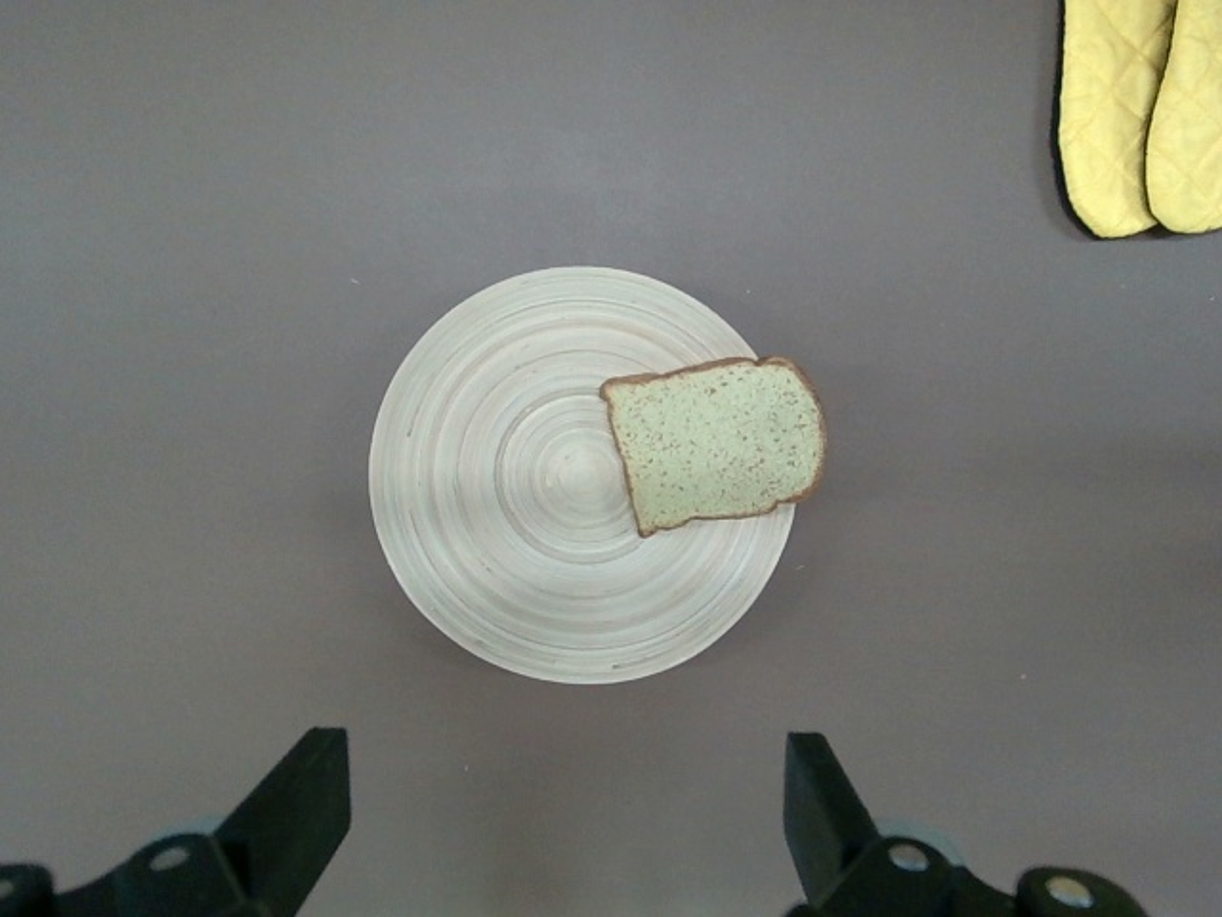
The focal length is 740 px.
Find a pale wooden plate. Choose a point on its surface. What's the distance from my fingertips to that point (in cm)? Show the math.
Where the fingertips would meet: pixel (570, 746), depth ~ 16.4 cm
Pale wooden plate: pixel (487, 478), depth ~ 54.1 cm
Forward = object depth - fingertip depth = 54.1 - 16.4 = 37.7 cm
Right of the fingertips ~ -8.4 cm
Down from the fingertips ~ -5.4 cm
Distance = sqrt(forward**2 + right**2 + down**2) = sqrt(37.7**2 + (-8.4)**2 + (-5.4)**2) = 39.0 cm
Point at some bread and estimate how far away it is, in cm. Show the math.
Location: (716, 444)
Edge pixels: (621, 459), (824, 422)
Size in the image = sqrt((824 - 621)**2 + (459 - 422)**2) = 206 px
Actual size ~ 14.0 cm
Distance from the camera = focal length * actual size / size in the image = 740 * 14.0 / 206 = 50.3 cm
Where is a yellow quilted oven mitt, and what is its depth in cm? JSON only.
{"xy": [1142, 106], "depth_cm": 49.7}
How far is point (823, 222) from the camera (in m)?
0.522
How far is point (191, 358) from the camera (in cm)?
52.2
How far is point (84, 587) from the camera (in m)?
0.550
